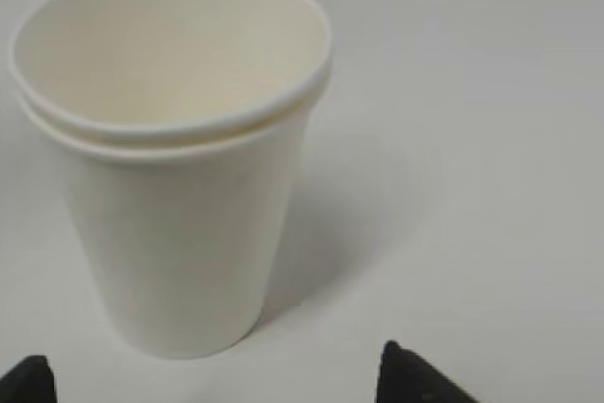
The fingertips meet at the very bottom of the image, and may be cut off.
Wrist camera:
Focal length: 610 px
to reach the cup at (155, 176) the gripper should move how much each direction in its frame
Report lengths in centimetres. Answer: left: 1.2, up: 3.7, forward: 2.4
